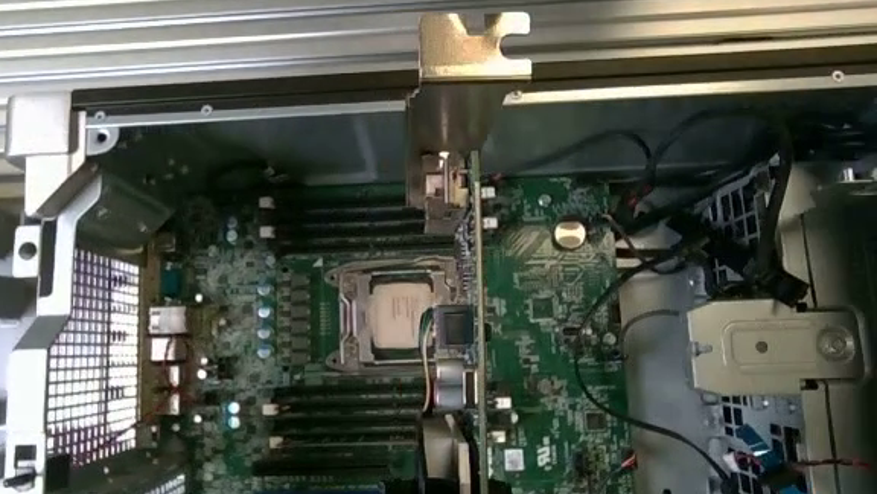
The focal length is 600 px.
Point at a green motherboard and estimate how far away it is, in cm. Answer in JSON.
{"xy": [300, 432], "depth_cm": 38.7}
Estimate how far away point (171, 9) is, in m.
0.467
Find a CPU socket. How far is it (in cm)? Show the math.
Position in the image: (384, 295)
Edge pixels: (392, 259), (392, 366)
Size in the image = 366 - 259 = 107 px
Physical size ~ 7.0 cm
Distance = focal length * physical size / size in the image = 600 * 7.0 / 107 = 39.3 cm
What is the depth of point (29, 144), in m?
0.271
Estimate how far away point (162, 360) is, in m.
0.380
